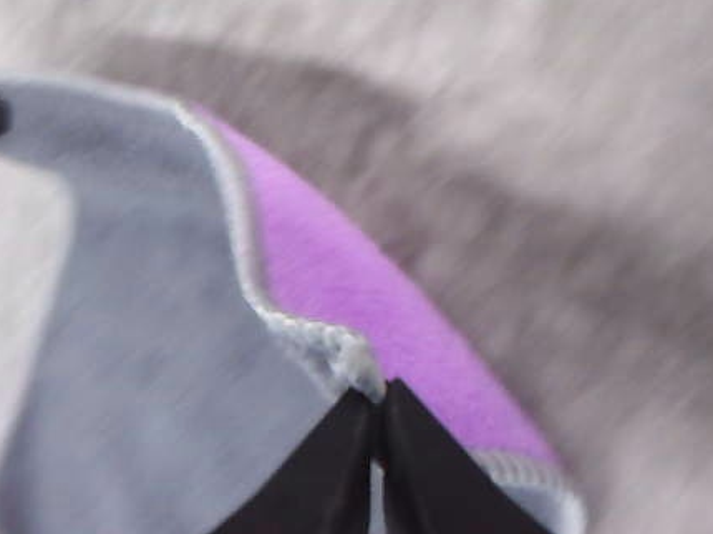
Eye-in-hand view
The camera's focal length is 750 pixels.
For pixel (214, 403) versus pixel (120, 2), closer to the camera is pixel (214, 403).
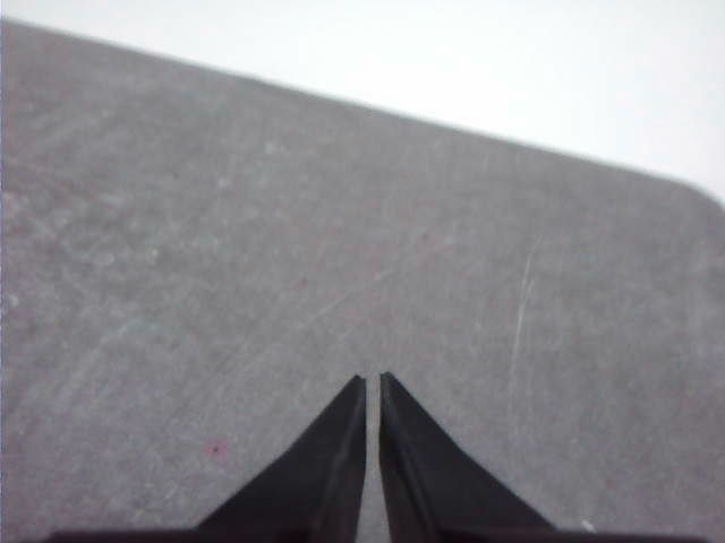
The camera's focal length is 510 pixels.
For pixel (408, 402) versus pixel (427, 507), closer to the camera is pixel (427, 507).
